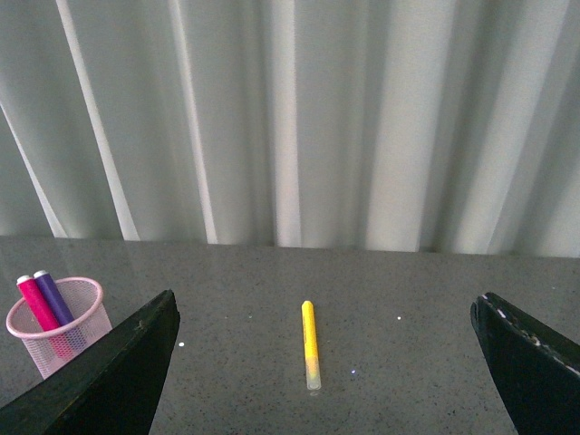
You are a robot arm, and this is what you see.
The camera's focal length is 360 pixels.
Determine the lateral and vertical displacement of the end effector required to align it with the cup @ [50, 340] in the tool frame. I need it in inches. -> Left: 9.6 inches and down: 8.1 inches
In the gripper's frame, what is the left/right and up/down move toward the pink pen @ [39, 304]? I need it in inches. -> Left: 10.9 inches and down: 7.8 inches
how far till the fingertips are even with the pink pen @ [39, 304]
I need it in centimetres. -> 21.0 centimetres
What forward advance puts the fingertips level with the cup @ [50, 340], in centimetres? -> 16.9 centimetres
